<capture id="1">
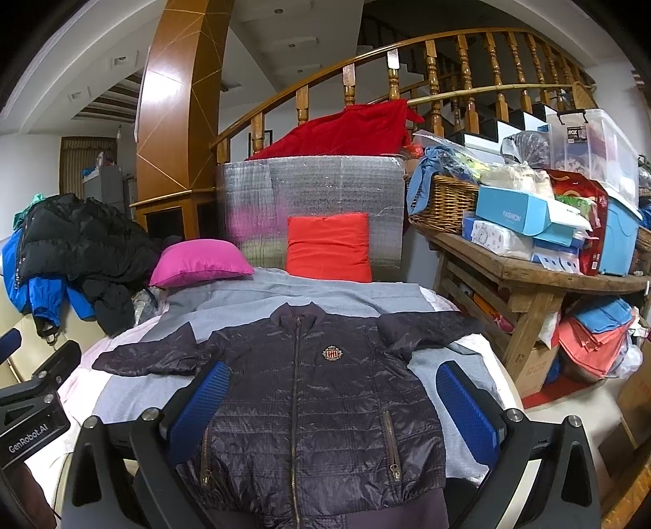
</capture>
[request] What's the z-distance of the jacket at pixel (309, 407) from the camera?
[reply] 43 centimeters
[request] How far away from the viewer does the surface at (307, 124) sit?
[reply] 108 centimeters
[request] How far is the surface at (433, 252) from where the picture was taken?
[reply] 133 centimeters
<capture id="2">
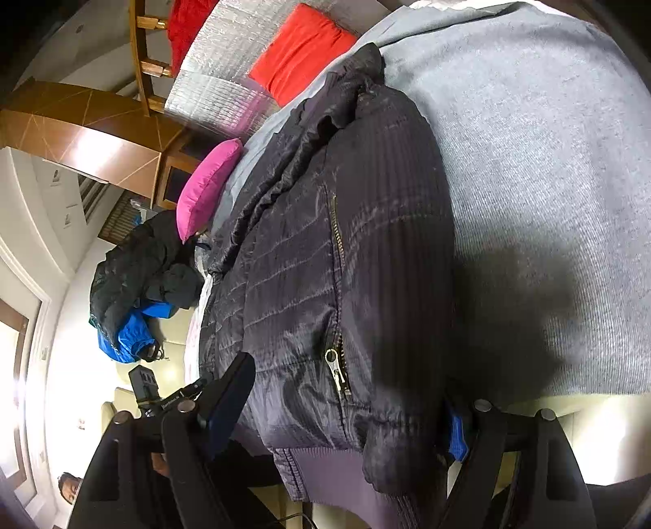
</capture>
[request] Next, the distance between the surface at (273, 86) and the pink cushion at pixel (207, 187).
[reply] 48 centimeters
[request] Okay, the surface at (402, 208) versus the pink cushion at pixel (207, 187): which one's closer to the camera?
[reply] The surface at (402, 208)
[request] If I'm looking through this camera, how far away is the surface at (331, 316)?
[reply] 15 centimeters
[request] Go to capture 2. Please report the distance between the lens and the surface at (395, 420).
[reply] 8 centimeters
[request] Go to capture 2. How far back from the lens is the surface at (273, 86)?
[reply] 73 centimeters
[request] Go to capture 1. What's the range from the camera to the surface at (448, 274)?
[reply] 129 centimeters
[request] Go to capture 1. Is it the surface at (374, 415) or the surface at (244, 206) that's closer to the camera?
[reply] The surface at (374, 415)
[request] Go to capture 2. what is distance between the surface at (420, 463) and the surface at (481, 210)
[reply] 13 centimeters
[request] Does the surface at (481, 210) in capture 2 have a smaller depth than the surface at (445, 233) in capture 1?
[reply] Yep
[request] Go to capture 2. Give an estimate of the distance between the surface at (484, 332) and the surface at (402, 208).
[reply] 7 centimeters
